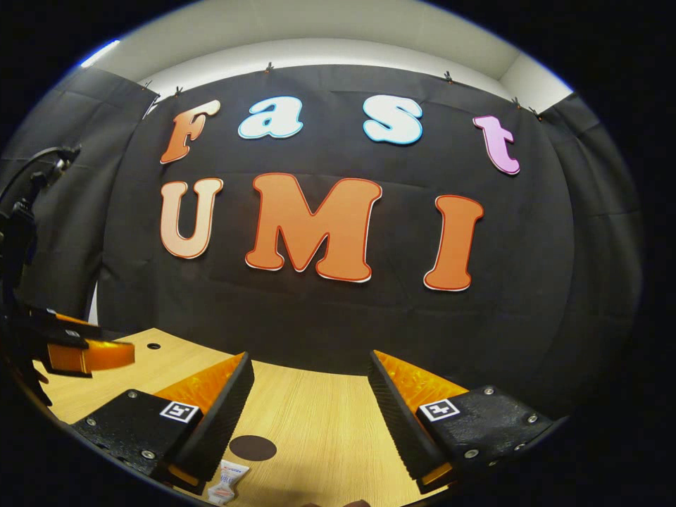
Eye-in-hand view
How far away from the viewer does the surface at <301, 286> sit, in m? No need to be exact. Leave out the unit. 0.60
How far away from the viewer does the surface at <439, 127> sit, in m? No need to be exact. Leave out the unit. 0.56
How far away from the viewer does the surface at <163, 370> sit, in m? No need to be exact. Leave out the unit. 0.47
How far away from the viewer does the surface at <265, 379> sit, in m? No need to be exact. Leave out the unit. 0.57
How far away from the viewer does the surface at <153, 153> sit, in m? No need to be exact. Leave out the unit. 0.64
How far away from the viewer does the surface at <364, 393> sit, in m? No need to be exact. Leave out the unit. 0.57
